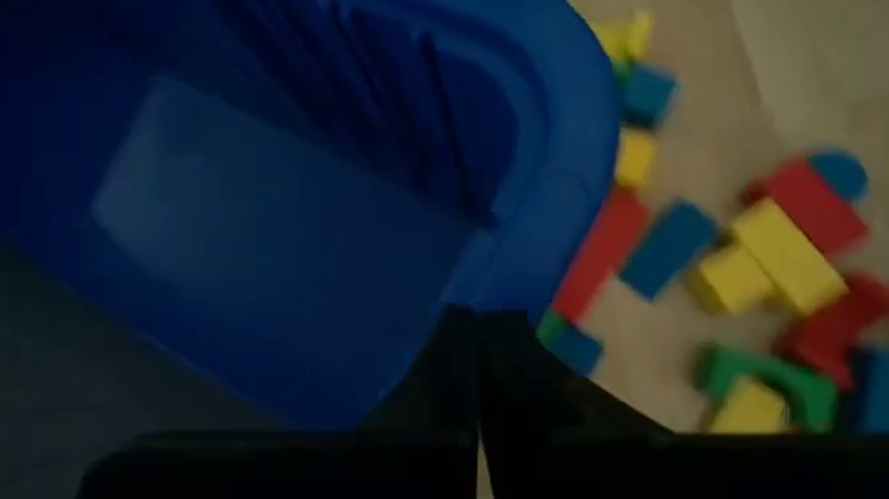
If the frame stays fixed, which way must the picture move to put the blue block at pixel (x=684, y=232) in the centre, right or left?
Left.
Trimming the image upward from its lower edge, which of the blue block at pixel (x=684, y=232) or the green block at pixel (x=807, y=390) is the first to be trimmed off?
The green block.
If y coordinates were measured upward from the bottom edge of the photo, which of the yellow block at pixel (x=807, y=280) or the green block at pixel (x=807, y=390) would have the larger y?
The yellow block.
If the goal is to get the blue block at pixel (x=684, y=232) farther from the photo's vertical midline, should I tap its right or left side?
Left.
